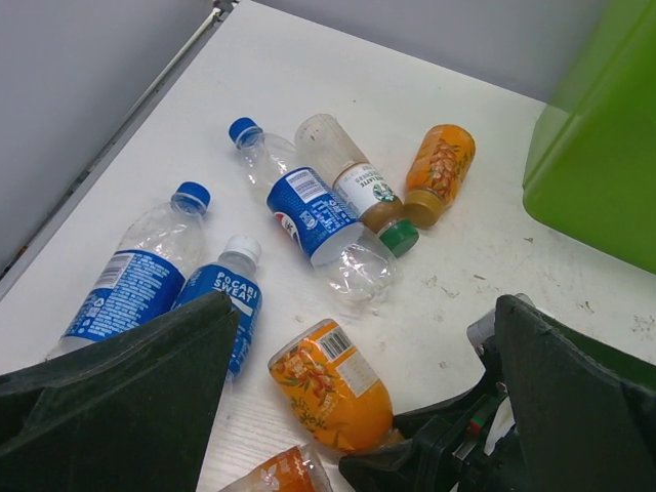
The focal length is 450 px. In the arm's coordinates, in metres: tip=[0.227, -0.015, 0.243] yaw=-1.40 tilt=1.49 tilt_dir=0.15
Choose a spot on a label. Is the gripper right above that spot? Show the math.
Label: at (134, 292)
Spot straight below the gripper: (299, 443)
Offset right in the image ≈ -0.132 m
Offset up in the image ≈ 0.083 m
Image right, in the arm's axes = (cos(yaw), sin(yaw)) = (cos(-1.40), sin(-1.40)) = (0.170, -0.985)
Image up, in the arm's axes = (-sin(yaw), cos(yaw)) = (0.985, 0.170)
Move = offset right × image right + offset up × image up = -0.132 × (0.170, -0.985) + 0.083 × (0.985, 0.170) = (0.059, 0.144) m
Target = tip + move = (0.227, -0.015) + (0.059, 0.144) = (0.286, 0.129) m
Distance to move = √(0.059² + 0.144²) = 0.156 m
Lined up (within 0.02 m)? 0.156 ≥ 0.02, so no
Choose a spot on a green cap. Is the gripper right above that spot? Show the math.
Green cap: at (400, 236)
Spot straight below the gripper: (299, 443)
Offset right in the image ≈ 0.073 m
Offset up in the image ≈ 0.179 m
Image right, in the arm's axes = (cos(yaw), sin(yaw)) = (cos(-1.40), sin(-1.40)) = (0.170, -0.985)
Image up, in the arm's axes = (-sin(yaw), cos(yaw)) = (0.985, 0.170)
Move = offset right × image right + offset up × image up = 0.073 × (0.170, -0.985) + 0.179 × (0.985, 0.170) = (0.189, -0.041) m
Target = tip + move = (0.227, -0.015) + (0.189, -0.041) = (0.416, -0.056) m
Distance to move = √(0.189² + (-0.041)²) = 0.193 m
Lined up (within 0.02 m)? 0.193 ≥ 0.02, so no
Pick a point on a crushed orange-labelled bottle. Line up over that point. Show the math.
Crushed orange-labelled bottle: at (333, 388)
Spot straight below the gripper: (299, 443)
Offset right in the image ≈ 0.016 m
Offset up in the image ≈ 0.024 m
Image right, in the arm's axes = (cos(yaw), sin(yaw)) = (cos(-1.40), sin(-1.40)) = (0.170, -0.985)
Image up, in the arm's axes = (-sin(yaw), cos(yaw)) = (0.985, 0.170)
Move = offset right × image right + offset up × image up = 0.016 × (0.170, -0.985) + 0.024 × (0.985, 0.170) = (0.026, -0.012) m
Target = tip + move = (0.227, -0.015) + (0.026, -0.012) = (0.253, -0.027) m
Distance to move = √(0.026² + (-0.012)²) = 0.029 m
Lined up before the move (within 0.02 m)? 0.029 ≥ 0.02, so no
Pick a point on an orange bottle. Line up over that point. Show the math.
Orange bottle: at (445, 154)
Spot straight below the gripper: (299, 443)
Offset right in the image ≈ 0.117 m
Offset up in the image ≈ 0.278 m
Image right, in the arm's axes = (cos(yaw), sin(yaw)) = (cos(-1.40), sin(-1.40)) = (0.170, -0.985)
Image up, in the arm's axes = (-sin(yaw), cos(yaw)) = (0.985, 0.170)
Move = offset right × image right + offset up × image up = 0.117 × (0.170, -0.985) + 0.278 × (0.985, 0.170) = (0.294, -0.068) m
Target = tip + move = (0.227, -0.015) + (0.294, -0.068) = (0.521, -0.083) m
Distance to move = √(0.294² + (-0.068)²) = 0.302 m
Lined up before the move (within 0.02 m)? 0.302 ≥ 0.02, so no
